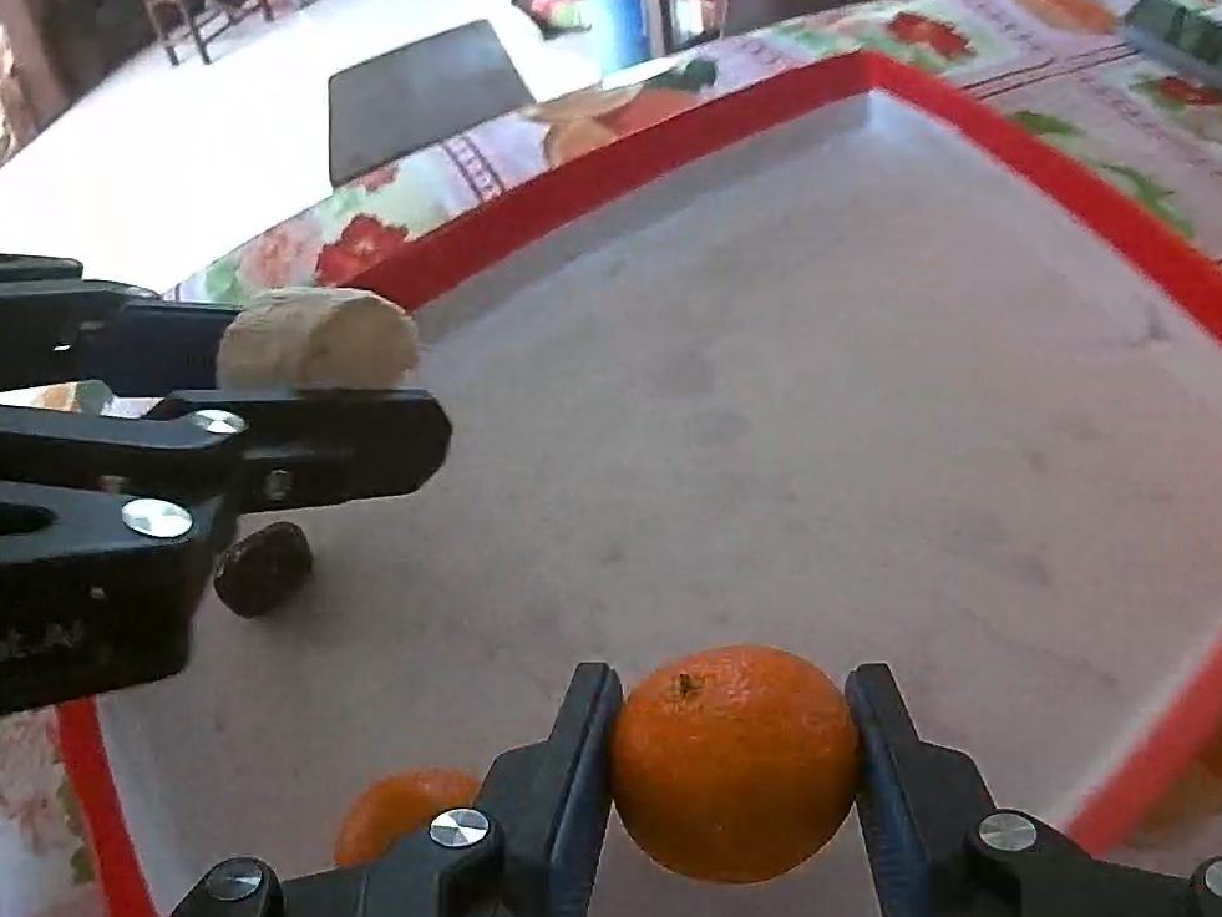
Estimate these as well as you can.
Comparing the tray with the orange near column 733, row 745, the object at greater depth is the tray.
